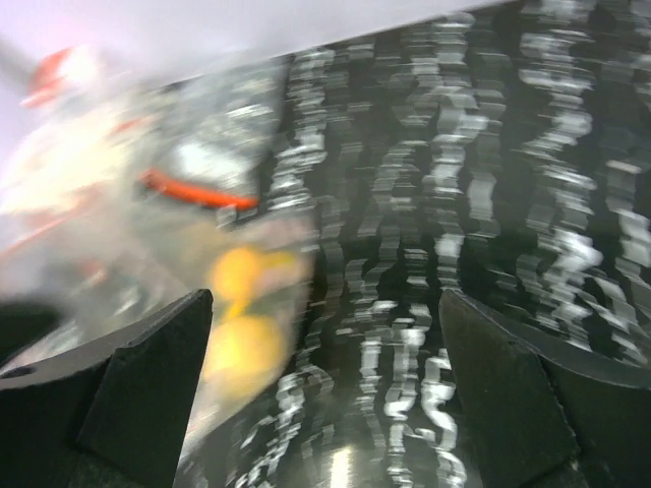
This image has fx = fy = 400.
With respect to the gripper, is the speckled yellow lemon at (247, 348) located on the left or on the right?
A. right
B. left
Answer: B
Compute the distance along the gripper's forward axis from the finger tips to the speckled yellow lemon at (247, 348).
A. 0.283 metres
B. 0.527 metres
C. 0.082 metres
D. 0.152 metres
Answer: C
